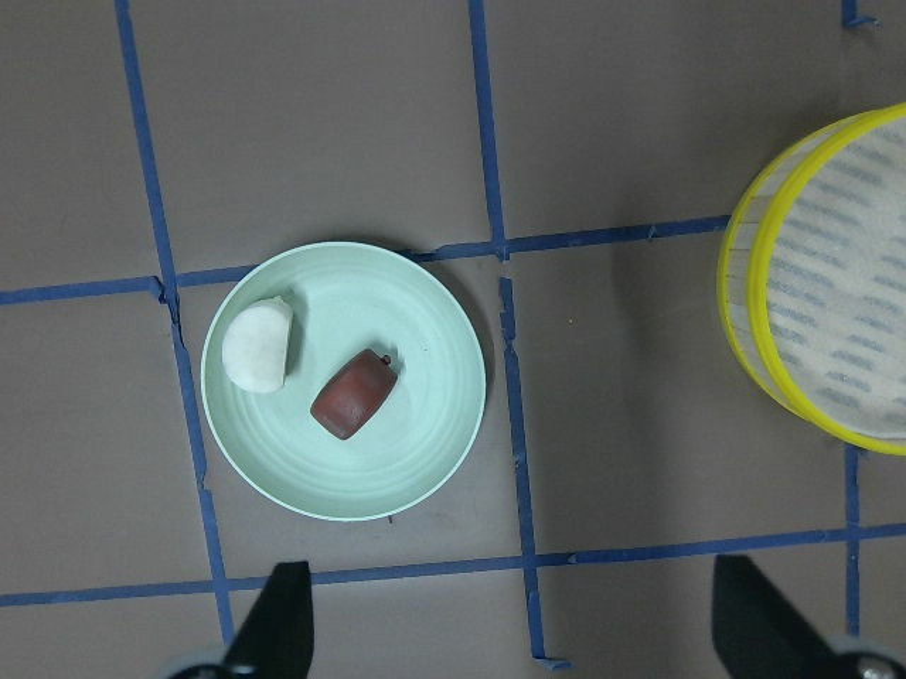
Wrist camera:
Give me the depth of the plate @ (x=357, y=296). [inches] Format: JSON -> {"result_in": 18.8}
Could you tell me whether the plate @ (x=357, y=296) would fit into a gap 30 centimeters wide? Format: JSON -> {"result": true}
